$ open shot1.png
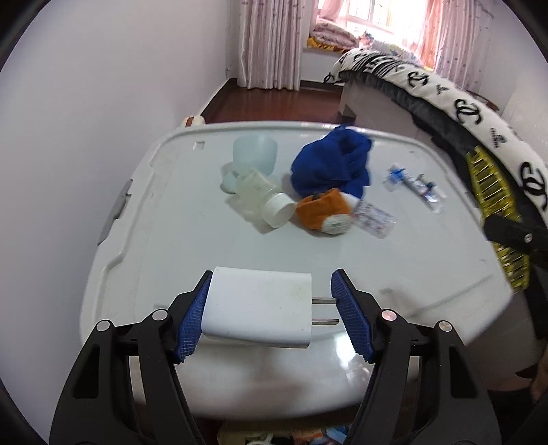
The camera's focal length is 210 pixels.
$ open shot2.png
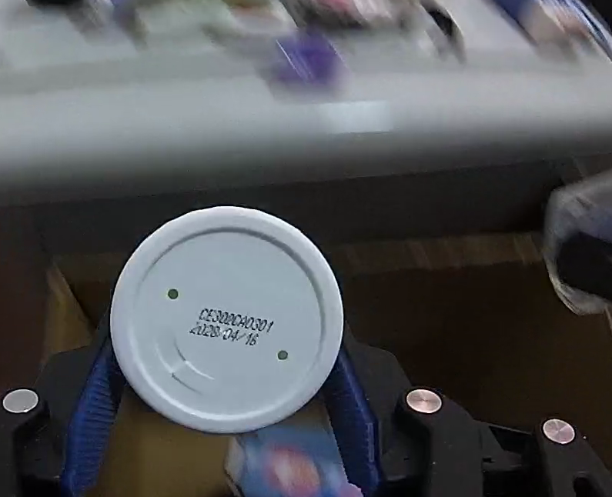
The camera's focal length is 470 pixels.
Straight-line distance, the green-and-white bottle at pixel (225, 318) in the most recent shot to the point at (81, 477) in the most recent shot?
4.3 cm.

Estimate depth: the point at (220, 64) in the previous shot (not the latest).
128.9 cm.

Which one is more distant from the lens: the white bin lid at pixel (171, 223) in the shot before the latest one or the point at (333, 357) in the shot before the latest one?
The white bin lid at pixel (171, 223) in the shot before the latest one.

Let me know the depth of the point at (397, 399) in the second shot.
8.8 cm.

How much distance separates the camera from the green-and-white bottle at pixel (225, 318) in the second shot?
9.5 cm.

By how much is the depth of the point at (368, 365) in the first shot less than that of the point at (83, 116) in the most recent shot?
9.3 cm.

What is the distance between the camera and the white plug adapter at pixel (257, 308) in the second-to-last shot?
9.5 cm.

